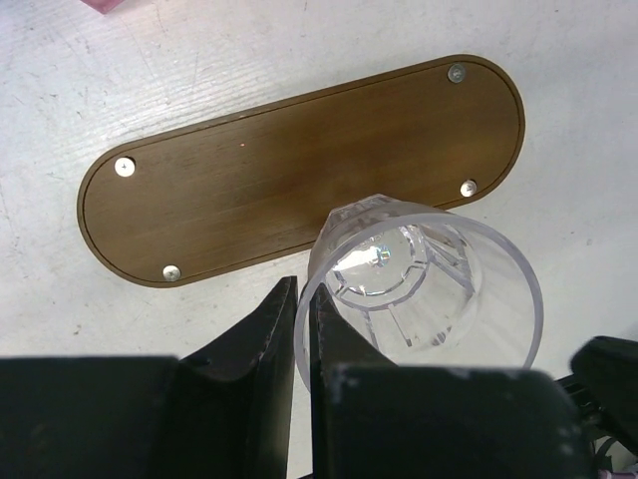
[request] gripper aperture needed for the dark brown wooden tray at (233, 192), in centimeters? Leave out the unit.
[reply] 8.8
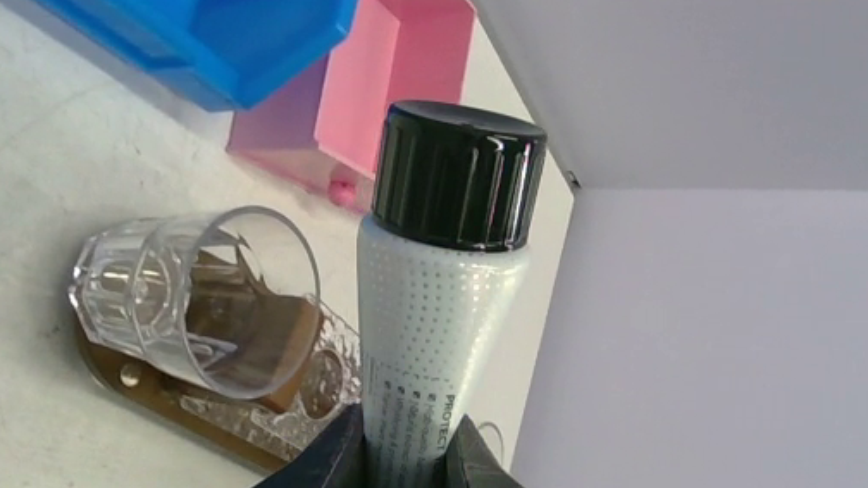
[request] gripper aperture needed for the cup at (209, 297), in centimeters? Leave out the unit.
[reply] 6.8
